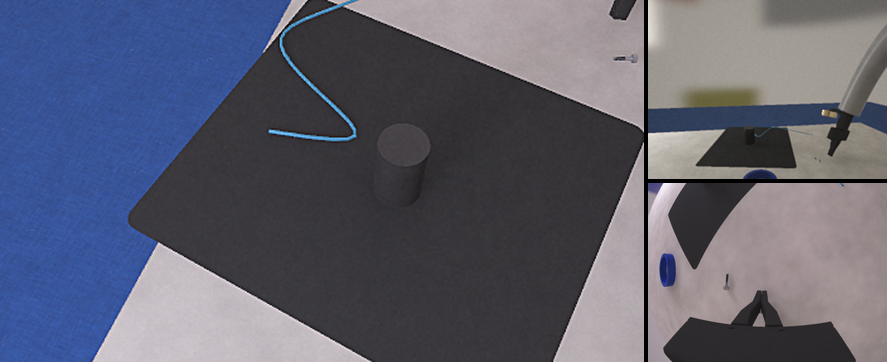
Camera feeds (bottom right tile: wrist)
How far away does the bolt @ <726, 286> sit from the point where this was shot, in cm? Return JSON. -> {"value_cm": 15.4}
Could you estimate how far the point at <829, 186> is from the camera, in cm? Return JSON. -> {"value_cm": 10.8}
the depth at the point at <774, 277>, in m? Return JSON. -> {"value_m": 0.138}
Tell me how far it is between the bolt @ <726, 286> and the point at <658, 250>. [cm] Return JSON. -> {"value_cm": 42.1}
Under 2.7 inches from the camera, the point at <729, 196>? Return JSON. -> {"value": false}
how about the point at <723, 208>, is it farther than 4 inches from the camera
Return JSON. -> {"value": true}
